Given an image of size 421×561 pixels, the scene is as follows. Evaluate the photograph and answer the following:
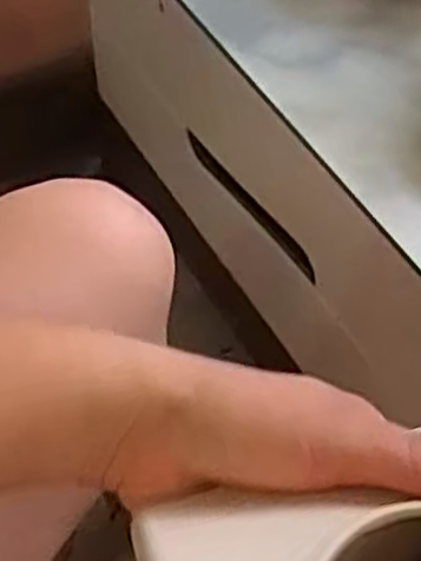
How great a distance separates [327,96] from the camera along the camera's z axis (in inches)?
21.05

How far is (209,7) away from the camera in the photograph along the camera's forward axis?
0.580 metres

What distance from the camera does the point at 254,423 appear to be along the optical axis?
0.265m

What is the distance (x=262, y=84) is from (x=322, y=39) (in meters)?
0.070

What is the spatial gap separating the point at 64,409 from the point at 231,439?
0.182ft

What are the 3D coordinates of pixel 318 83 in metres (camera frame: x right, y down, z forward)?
(0.072, -0.131, 0.541)

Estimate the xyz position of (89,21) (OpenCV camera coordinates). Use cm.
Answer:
(-13.6, -28.9, 92.3)

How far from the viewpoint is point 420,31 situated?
56.3 centimetres

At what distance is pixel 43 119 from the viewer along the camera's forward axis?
0.900 meters

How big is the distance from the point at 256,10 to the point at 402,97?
5.18 inches

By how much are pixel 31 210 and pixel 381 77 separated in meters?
0.252

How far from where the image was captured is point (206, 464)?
0.271 meters

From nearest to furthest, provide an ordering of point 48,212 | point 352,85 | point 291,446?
point 291,446 → point 48,212 → point 352,85

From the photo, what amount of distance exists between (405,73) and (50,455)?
0.377 metres

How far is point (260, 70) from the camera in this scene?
54.0cm

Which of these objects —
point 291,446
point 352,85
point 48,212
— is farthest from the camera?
point 352,85

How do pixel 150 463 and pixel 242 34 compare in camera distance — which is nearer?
pixel 150 463

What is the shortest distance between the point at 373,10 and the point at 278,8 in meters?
0.068

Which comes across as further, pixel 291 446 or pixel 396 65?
pixel 396 65

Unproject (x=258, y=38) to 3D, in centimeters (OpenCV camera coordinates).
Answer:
(3.3, -16.7, 56.3)

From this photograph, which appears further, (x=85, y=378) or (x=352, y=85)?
(x=352, y=85)

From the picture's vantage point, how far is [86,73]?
3.015 feet

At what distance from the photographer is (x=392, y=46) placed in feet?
1.836
